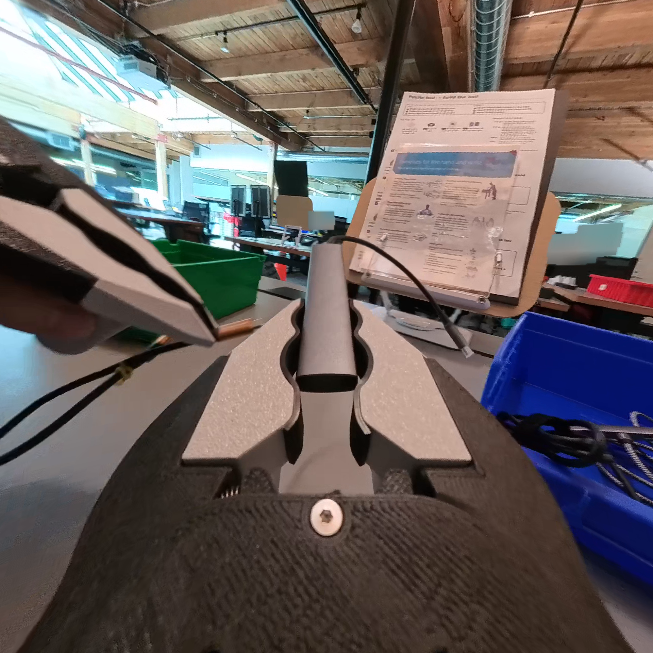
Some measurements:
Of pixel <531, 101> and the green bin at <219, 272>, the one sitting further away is pixel <531, 101>.
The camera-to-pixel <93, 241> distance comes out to 14 cm.
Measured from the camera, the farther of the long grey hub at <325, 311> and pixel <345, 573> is the long grey hub at <325, 311>.
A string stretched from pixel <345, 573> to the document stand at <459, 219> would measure 55 cm.
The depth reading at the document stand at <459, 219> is 49 cm.
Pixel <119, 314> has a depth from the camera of 12 cm.
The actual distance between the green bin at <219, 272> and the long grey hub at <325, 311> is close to 36 cm.
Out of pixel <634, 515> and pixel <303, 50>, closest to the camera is pixel <634, 515>.
